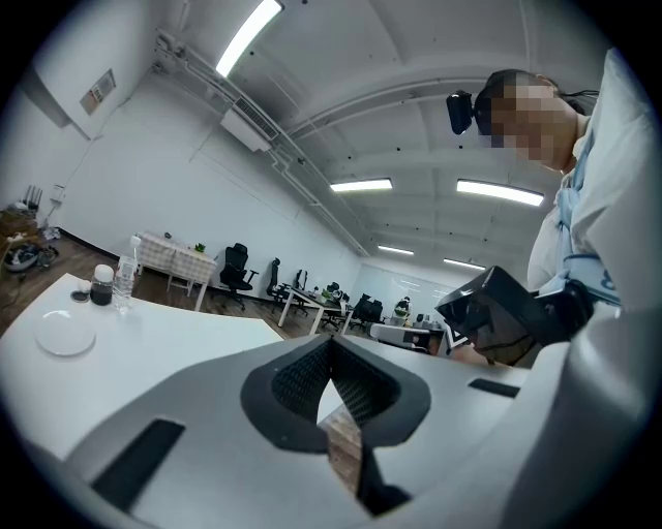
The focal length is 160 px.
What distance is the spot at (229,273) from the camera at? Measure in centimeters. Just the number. 253.9
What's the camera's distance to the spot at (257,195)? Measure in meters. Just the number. 2.994
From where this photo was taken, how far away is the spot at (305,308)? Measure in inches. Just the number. 180.4
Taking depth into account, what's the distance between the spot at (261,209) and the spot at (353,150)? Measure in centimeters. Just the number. 228.5
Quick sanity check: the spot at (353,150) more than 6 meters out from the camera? nope
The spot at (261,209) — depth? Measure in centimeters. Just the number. 313.9
